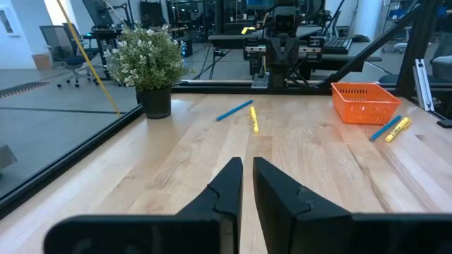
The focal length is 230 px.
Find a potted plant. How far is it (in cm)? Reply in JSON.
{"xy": [146, 67], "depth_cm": 48.2}
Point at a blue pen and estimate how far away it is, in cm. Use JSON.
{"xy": [396, 119], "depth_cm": 51.0}
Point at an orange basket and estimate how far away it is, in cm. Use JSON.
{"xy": [366, 105], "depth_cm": 48.0}
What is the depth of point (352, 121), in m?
0.508
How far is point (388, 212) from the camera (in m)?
0.282
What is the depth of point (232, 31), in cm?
114.4
